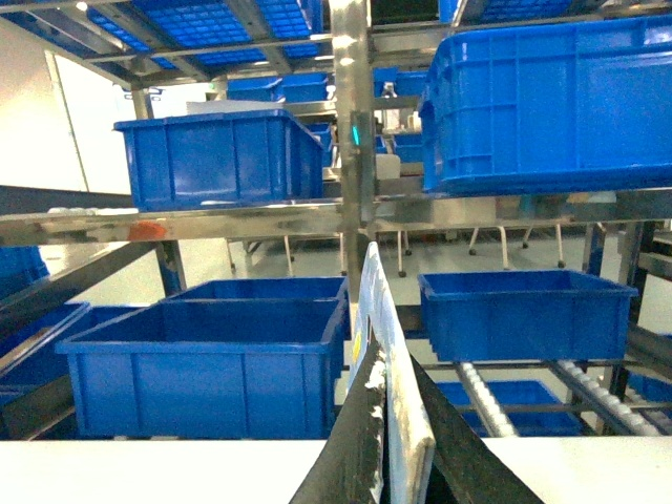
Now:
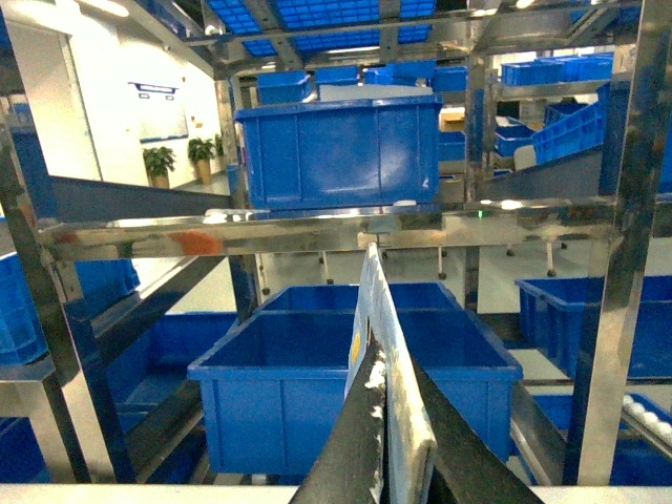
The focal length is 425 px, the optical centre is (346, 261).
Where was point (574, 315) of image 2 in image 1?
[441, 304]
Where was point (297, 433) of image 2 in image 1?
[148, 400]
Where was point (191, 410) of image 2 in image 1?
hidden
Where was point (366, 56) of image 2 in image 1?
[264, 69]
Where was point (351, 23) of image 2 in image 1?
[232, 42]
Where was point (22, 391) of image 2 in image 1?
out of view
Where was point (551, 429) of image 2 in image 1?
hidden
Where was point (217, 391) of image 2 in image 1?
[82, 364]
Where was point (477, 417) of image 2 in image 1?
[295, 386]
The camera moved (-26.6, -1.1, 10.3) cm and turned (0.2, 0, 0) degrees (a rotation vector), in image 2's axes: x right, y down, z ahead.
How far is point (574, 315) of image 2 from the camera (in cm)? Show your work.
Match in image 1: (441, 304)
Lens distortion: small
Without the rotation = (441, 304) rotated by (-0.2, 0, 0) degrees = (441, 305)
Parallax in x = 441 − 574 = -133 px
Pixels from centre = 441 − 346 = 95 px
Depth = (focal length × move right − pixels from centre × move ahead) ÷ parallax = (425 × (-26.6) − 95 × 10.3) ÷ (-133) = (-11305 − 978.5) ÷ (-133) = -12283.5 ÷ (-133) = 92.4 cm
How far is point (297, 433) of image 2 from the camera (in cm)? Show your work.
Match in image 1: (148, 400)
Lens distortion: small
Without the rotation = (148, 400) rotated by (-0.2, 0, 0) degrees = (148, 402)
Parallax in x = 148 − 297 = -149 px
Pixels from centre = 148 − 346 = -198 px
Depth = (focal length × move right − pixels from centre × move ahead) ÷ parallax = (425 × (-26.6) − (-198) × 10.3) ÷ (-149) = (-11305 − (-2039.4)) ÷ (-149) = -9265.6 ÷ (-149) = 62.2 cm
